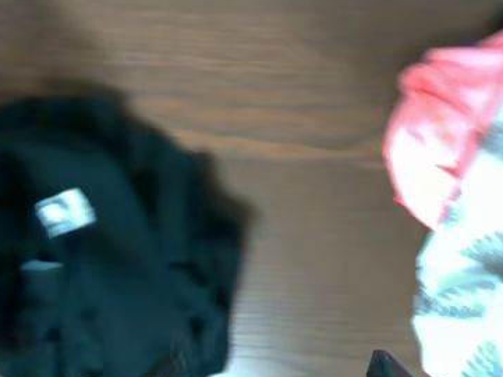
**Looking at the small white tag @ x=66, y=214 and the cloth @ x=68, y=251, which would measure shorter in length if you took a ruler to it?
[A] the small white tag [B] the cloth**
[A]

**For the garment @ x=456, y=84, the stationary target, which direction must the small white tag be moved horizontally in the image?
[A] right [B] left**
[A]

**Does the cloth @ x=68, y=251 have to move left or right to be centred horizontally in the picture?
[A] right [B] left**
[A]

